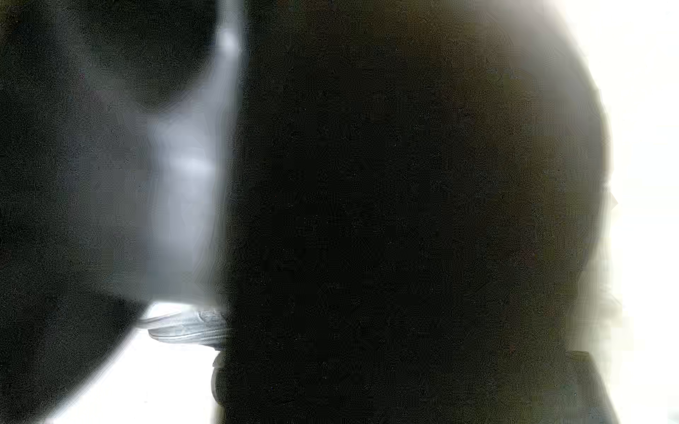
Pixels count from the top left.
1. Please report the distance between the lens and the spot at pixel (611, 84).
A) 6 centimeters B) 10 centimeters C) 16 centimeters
C
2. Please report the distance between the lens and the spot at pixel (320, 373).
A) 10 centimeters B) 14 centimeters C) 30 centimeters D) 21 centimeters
A
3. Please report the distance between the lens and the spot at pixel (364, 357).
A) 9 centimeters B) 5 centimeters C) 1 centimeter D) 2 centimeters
A
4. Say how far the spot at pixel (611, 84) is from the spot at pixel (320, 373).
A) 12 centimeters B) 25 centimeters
B
